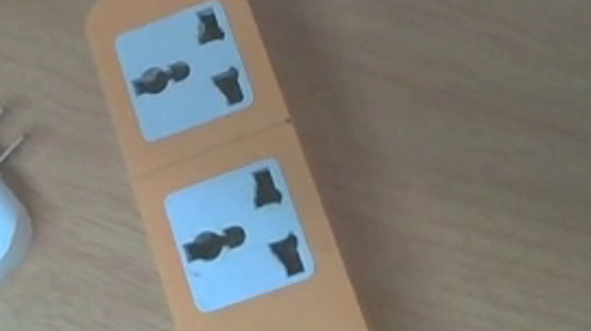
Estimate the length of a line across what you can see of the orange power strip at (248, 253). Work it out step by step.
Physical span ≈ 4.7 cm
Endpoints: (163, 284), (327, 226)
Span in pixels = √((327 − 163)² + (284 − 226)²) = 174 px
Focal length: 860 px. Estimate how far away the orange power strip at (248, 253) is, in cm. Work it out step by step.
Depth = focal length × physical span ÷ span in pixels = 860 × 4.7 ÷ 174 = 23.2 cm
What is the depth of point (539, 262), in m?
0.243
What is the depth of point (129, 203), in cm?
27.2
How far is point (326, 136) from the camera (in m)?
0.264
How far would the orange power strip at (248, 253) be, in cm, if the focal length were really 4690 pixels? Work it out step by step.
Depth = focal length × physical span ÷ span in pixels = 4690 × 4.7 ÷ 174 = 126.7 cm
